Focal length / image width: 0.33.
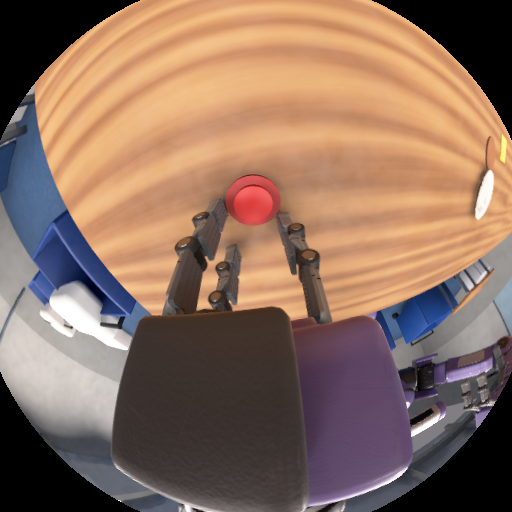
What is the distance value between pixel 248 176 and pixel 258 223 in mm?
47

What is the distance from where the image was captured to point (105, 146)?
96 mm

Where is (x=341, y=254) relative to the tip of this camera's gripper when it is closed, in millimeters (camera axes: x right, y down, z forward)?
(110, 15, 44)

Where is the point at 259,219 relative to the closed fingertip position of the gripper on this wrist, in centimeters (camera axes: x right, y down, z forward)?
(0.4, -1.6, -0.1)

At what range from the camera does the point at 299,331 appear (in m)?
0.043

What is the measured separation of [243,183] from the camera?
0.446ft

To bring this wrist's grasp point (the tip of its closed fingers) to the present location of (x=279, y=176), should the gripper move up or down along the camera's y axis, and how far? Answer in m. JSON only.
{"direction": "up", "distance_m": 0.053}

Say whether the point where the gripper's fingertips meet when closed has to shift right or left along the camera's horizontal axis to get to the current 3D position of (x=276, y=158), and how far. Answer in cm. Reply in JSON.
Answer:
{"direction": "right", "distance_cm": 1.8}

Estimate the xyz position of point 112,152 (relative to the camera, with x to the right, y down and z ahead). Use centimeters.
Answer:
(-14.4, -10.4, 10.3)

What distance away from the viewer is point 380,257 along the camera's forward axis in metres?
0.203

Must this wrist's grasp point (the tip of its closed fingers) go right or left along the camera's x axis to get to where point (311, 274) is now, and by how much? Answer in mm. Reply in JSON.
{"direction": "right", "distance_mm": 33}

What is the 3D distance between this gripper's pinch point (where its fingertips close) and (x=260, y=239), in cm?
2.8

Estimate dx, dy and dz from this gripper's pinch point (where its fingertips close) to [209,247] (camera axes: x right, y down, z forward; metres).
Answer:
(-0.029, 0.012, -0.047)

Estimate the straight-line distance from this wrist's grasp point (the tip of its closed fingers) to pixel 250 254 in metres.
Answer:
0.044

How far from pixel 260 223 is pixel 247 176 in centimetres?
4.8

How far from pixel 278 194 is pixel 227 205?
0.047m

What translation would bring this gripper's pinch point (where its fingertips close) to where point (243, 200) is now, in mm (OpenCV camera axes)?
(-10, -30, -15)

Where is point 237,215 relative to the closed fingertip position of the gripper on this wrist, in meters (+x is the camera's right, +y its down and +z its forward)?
(-0.017, -0.021, 0.003)

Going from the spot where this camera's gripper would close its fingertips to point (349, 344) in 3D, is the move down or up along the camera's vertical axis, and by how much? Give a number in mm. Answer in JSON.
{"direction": "down", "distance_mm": 40}

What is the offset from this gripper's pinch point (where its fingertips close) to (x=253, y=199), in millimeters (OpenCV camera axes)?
(-1, -31, -15)
